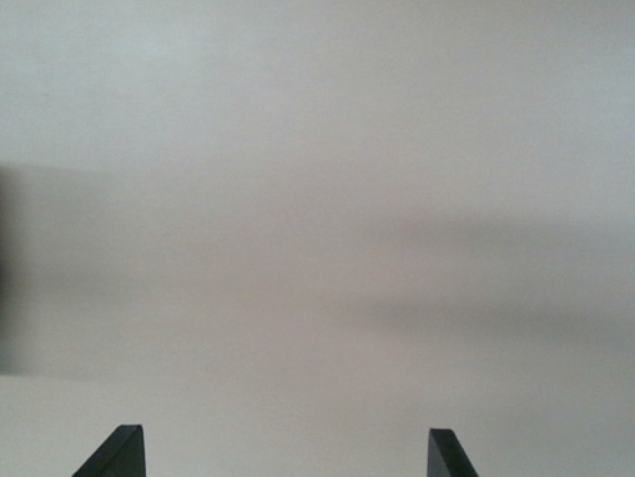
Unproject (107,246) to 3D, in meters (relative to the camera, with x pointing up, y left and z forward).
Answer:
(-0.009, 0.230, 0.531)

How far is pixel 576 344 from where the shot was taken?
52.2cm

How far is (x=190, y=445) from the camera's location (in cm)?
57.8

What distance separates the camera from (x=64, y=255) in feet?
1.759

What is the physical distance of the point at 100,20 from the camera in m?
0.483

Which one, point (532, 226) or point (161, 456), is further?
point (161, 456)

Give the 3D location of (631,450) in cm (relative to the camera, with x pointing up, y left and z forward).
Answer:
(-24.9, -37.0, 54.6)

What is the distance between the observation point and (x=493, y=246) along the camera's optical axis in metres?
0.505

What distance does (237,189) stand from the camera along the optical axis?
50.9cm

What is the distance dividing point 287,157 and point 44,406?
1.394 feet

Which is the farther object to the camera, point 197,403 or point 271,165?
point 197,403

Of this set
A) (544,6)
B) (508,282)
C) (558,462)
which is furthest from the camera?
(558,462)

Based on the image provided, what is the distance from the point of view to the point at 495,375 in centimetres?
53.5

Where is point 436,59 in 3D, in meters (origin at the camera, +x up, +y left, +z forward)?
(0.172, -0.114, 0.471)

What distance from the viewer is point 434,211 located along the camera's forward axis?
0.501 m

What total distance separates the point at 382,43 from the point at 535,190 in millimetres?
212

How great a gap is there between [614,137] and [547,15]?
0.136m

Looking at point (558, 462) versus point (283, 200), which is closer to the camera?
point (283, 200)

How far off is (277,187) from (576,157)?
30.3 centimetres

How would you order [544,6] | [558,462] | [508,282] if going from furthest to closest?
[558,462] > [508,282] > [544,6]

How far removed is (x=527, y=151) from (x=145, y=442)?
0.548 meters

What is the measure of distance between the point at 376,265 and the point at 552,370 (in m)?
0.234

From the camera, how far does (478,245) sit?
0.506m
